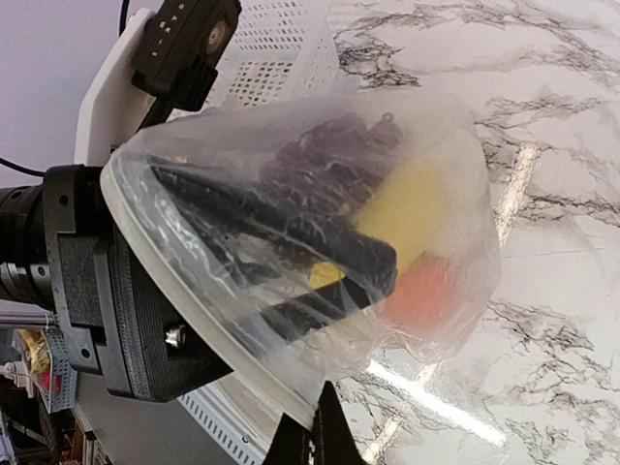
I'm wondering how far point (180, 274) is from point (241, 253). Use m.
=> ~0.016 m
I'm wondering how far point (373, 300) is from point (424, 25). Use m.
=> ~0.362 m
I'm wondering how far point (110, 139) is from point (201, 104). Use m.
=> ~0.042 m
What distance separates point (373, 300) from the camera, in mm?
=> ~96 mm
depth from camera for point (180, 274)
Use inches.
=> ~2.8 in
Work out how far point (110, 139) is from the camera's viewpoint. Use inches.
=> ~4.4 in
